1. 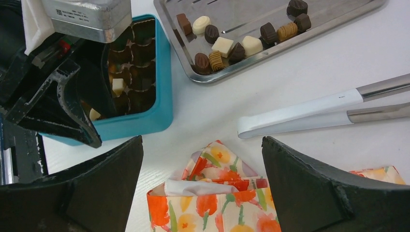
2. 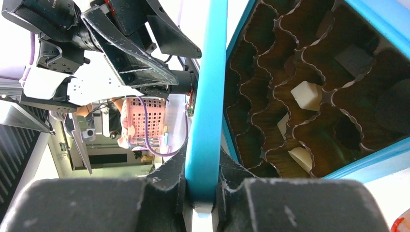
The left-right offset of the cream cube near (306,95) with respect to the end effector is 3.7 inches to the right.
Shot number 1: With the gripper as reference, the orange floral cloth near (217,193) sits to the right.
